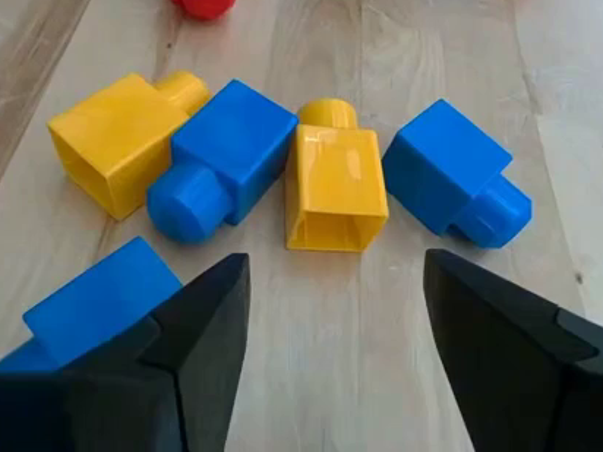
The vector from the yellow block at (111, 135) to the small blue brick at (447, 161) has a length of 12.1 centimetres.
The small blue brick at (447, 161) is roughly 5.8 centimetres across.
